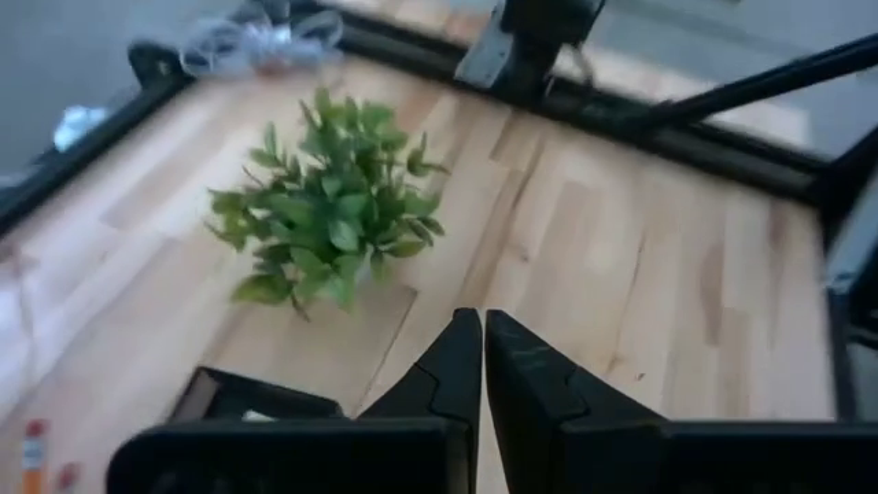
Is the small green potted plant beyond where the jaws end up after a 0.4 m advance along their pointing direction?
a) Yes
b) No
b) No
